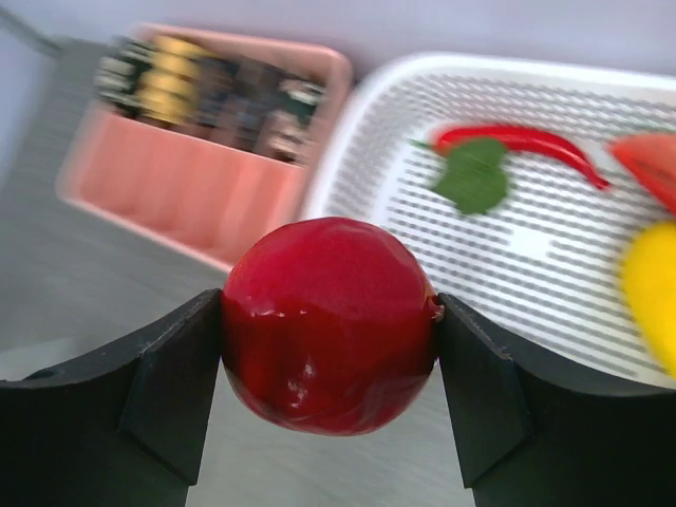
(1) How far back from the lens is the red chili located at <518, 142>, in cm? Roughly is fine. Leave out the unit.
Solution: 38
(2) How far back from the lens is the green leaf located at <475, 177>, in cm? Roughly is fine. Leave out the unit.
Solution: 39
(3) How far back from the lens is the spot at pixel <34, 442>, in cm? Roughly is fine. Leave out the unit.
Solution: 6
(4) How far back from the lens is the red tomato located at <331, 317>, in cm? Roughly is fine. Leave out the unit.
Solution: 11
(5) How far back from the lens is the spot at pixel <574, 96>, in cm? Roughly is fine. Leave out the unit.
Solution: 33
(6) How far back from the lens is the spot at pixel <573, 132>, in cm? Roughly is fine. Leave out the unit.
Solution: 37
